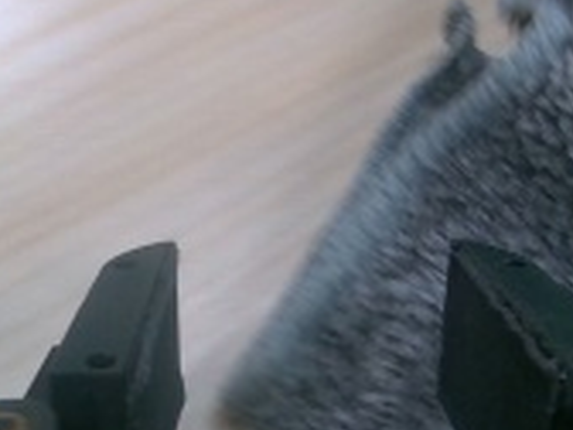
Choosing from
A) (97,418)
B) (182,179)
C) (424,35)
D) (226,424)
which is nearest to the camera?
(97,418)

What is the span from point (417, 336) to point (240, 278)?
0.128 feet

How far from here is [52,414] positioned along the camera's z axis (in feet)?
0.227

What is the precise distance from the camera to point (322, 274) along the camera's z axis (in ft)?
0.406

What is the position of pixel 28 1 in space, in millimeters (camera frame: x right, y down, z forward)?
(-61, -51, 175)

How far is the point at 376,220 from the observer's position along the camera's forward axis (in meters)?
0.130

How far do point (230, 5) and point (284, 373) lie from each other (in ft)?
0.358

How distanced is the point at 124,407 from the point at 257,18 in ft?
0.453

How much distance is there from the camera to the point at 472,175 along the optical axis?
13.7 centimetres

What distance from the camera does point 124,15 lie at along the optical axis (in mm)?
180

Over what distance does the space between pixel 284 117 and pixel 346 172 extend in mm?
20

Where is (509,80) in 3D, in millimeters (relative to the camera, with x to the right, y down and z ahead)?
(41, -25, 141)

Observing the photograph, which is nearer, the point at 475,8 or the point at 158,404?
the point at 158,404

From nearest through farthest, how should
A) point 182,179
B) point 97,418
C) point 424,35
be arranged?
point 97,418 → point 182,179 → point 424,35

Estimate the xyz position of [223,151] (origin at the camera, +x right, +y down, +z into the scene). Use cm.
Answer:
(-1.4, -1.4, 16.2)

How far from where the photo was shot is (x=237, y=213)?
0.153 metres

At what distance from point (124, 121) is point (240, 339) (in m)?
0.057

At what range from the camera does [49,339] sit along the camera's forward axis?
12.8cm

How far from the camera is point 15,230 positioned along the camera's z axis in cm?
13.9

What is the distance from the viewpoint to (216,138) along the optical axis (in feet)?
0.538

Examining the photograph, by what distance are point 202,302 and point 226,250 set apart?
1.3 cm

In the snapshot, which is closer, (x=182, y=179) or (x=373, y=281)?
(x=373, y=281)

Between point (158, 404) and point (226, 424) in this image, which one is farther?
point (226, 424)
